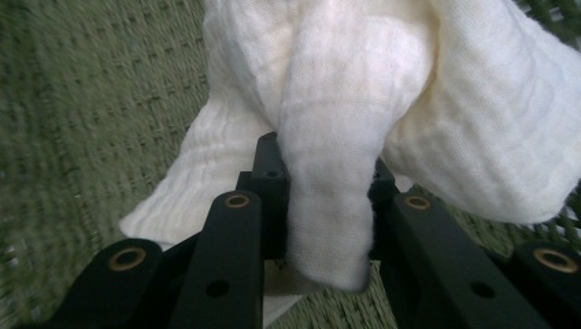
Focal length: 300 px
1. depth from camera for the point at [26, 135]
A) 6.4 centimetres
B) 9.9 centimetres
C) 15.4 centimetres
C
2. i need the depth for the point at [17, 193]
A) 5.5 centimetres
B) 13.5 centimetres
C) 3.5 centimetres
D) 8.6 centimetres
B
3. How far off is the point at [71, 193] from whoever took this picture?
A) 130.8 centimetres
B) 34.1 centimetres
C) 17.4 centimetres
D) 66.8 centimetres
C
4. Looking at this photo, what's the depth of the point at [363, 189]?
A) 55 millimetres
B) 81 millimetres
B
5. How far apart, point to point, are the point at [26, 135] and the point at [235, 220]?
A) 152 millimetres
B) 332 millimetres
A
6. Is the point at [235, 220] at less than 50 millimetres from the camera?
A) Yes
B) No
B
